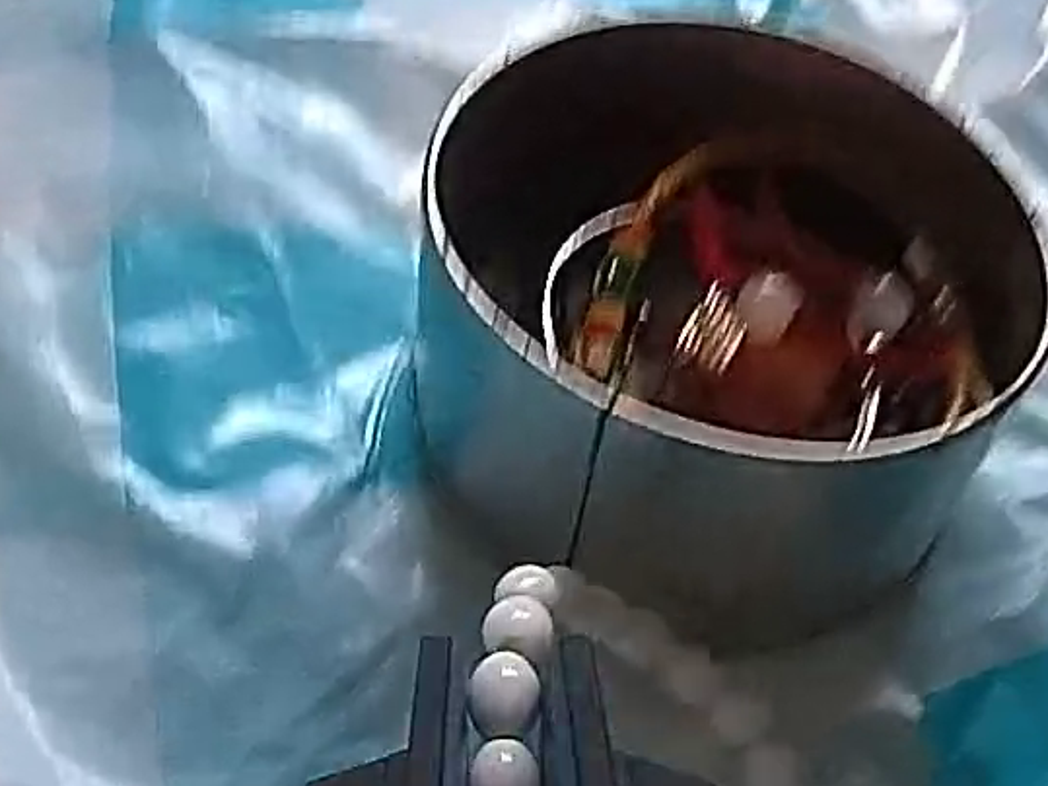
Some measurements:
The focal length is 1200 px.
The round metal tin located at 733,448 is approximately 8.7 centimetres in width.
